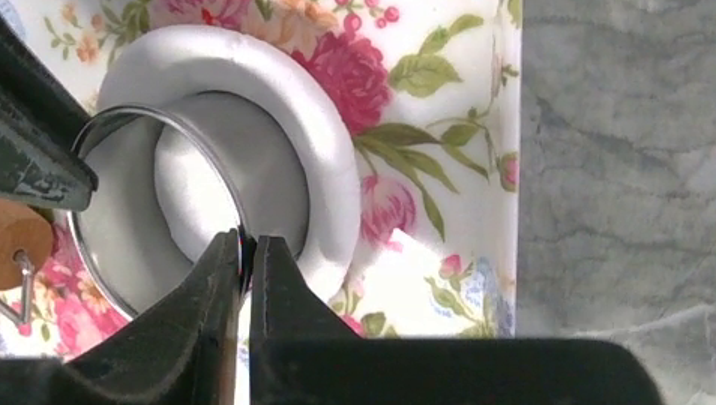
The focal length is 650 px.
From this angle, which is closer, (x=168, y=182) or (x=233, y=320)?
(x=233, y=320)

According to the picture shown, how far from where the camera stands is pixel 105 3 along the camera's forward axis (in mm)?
187

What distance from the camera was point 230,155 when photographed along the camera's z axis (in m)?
0.151

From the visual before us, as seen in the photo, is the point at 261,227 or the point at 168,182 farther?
the point at 168,182

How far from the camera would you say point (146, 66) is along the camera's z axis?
0.543ft

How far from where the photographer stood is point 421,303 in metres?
0.166

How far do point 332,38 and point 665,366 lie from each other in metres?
0.103

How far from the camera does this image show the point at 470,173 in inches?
5.90

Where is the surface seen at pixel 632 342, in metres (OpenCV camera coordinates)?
(0.058, 0.030, 0.148)

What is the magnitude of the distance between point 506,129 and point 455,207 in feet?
0.073

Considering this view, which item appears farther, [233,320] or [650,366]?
[650,366]

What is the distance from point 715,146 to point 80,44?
17.3cm

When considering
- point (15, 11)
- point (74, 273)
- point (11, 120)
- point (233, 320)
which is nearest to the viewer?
point (233, 320)

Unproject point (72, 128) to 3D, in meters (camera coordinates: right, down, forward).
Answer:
(-0.071, -0.018, 0.154)

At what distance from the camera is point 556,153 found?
0.143 m

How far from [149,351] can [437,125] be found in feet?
0.300

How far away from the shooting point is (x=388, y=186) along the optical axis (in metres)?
0.161

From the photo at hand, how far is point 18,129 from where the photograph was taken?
0.461 feet

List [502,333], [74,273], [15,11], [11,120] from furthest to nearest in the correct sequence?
[74,273] → [15,11] → [502,333] → [11,120]

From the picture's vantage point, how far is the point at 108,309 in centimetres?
22.7

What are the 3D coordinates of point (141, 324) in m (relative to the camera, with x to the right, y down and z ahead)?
(-0.031, 0.017, 0.090)

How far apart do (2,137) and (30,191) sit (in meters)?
0.018

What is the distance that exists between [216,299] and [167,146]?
81mm
